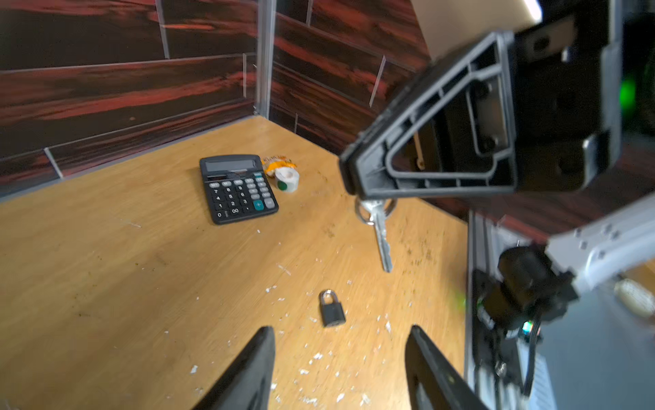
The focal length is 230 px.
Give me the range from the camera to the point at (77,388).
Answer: around 22.8 cm
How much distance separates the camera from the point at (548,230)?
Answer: around 60.6 cm
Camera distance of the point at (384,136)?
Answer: around 8.5 cm
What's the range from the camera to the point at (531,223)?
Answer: around 61.6 cm
